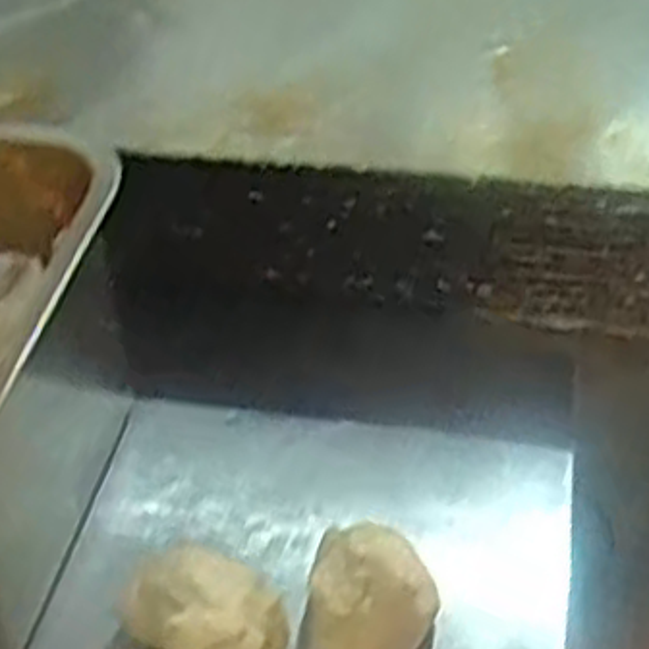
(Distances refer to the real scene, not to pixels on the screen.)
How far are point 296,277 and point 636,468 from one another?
106.9cm

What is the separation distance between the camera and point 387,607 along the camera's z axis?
51.7 cm

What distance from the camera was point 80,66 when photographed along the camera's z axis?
2.514ft

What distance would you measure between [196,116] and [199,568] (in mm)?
297

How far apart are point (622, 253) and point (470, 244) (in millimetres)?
78

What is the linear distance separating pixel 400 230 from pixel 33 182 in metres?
0.188

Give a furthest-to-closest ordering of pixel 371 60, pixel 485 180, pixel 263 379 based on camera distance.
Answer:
pixel 371 60
pixel 263 379
pixel 485 180

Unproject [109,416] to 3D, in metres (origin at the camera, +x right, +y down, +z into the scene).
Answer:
(-0.112, 0.048, 0.634)

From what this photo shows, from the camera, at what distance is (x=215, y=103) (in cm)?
73.7

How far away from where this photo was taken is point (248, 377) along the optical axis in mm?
745

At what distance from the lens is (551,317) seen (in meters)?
0.668

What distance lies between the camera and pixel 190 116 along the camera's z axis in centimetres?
72.6

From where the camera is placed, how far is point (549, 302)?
0.659 metres

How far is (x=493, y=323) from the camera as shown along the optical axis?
0.679 metres

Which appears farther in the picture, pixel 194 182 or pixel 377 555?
pixel 194 182

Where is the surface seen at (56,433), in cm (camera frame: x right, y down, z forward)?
(-13.6, 5.6, 61.8)

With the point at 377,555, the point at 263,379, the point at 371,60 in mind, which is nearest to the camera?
the point at 377,555

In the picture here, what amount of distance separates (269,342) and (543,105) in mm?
208

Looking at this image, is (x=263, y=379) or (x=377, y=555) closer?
(x=377, y=555)

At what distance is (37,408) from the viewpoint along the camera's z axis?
615mm

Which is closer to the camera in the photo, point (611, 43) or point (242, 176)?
point (242, 176)

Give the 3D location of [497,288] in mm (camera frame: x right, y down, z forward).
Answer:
(94, -19, 661)

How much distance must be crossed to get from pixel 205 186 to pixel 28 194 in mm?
95
